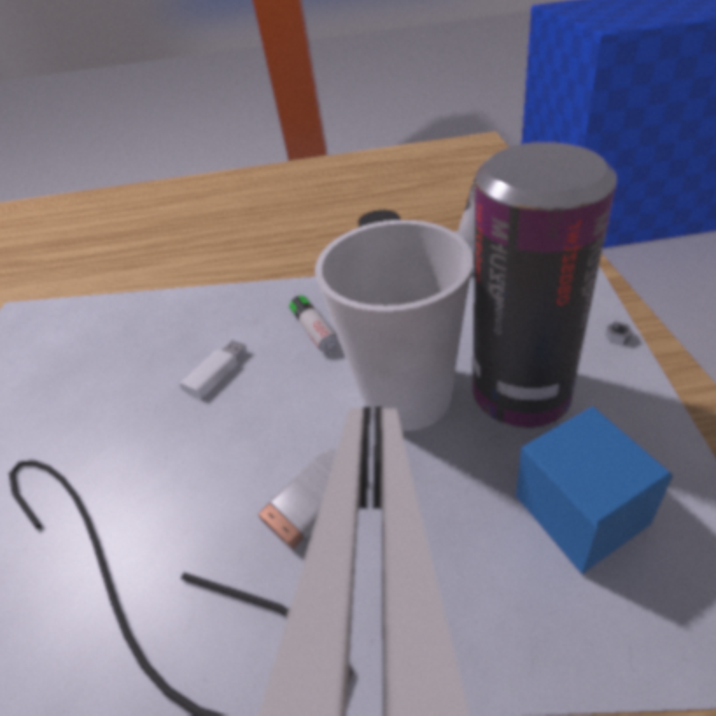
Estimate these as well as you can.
<question>Lateral offset direction of the cup at <400, 336> relative to the TCP: left or right?</question>
<answer>For the cup at <400, 336>, it's right.</answer>
<question>need to line the fingers up with the nut at <622, 335>, which way, left or right?</question>
<answer>It's right for the nut at <622, 335>.</answer>
<question>Tell me the up/down offset of pixel <125, 438> relative to the end effector's line of sight in the wrist image.</question>
<answer>That's 90mm down, gripper frame.</answer>
<question>In the gripper's frame of reference, is the block at <590, 487> up or down from the jaws' axis, and how much?</question>
<answer>That's 62mm down, gripper frame.</answer>
<question>Does the direction the gripper faces take it within 40mm of the can at <534, 277>? (yes/no)</question>
<answer>No</answer>
<question>For the fingers to point straight at the plug at <298, 501>, how much horizontal and vertical travel is needed?</question>
<answer>About 35mm left and 92mm down.</answer>
<question>If the gripper moves 100mm in the direction it points, is it still short of the battery at <314, 324>, or not? (yes/no)</question>
<answer>Yes</answer>
<question>Left or right: which way must the jaws travel to line up with the block at <590, 487>?</question>
<answer>From what I can see, right.</answer>
